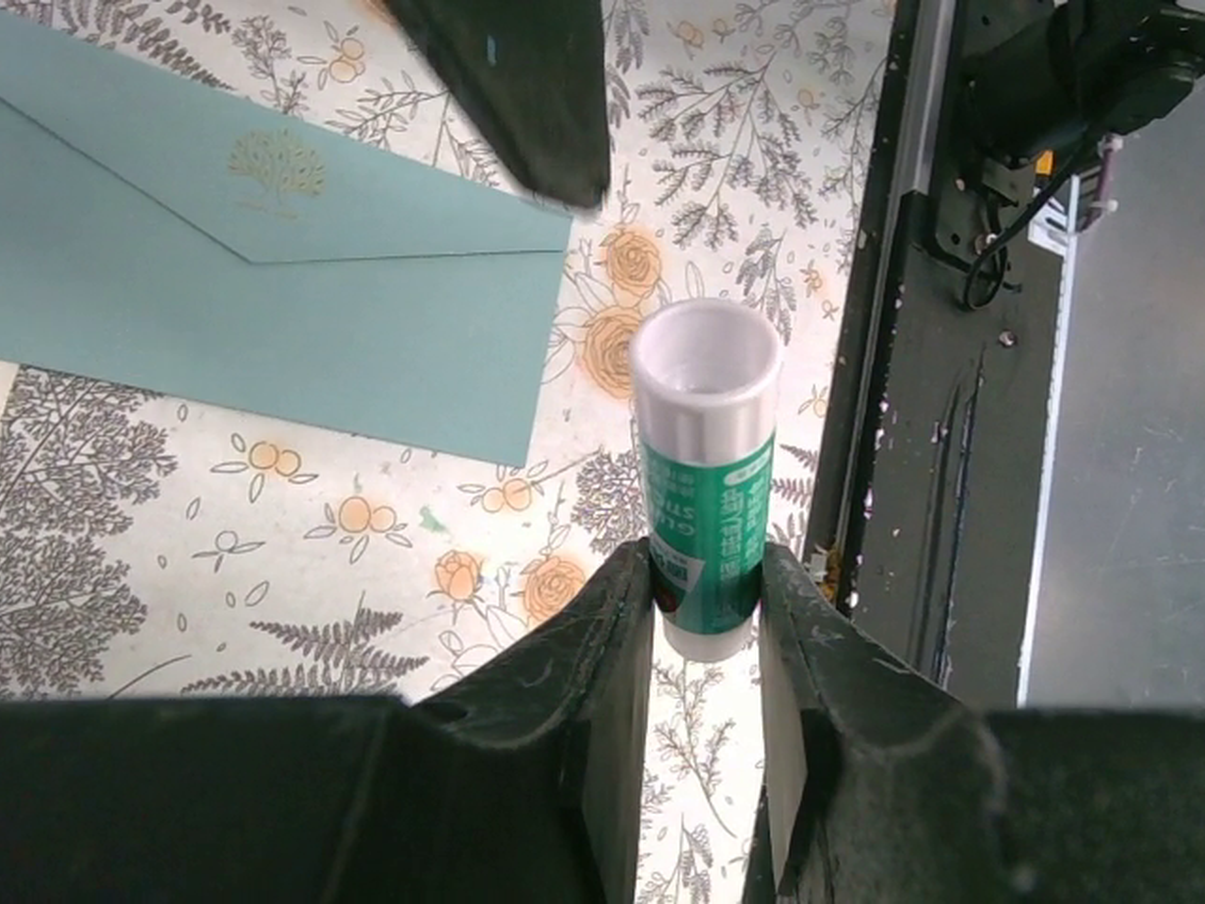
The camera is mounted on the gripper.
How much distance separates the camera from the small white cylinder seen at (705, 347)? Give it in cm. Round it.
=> 10 cm
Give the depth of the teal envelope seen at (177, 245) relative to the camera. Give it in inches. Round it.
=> 11 in
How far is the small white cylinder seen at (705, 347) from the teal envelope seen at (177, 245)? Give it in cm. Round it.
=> 26 cm
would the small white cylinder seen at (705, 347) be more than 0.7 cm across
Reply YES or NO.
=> YES
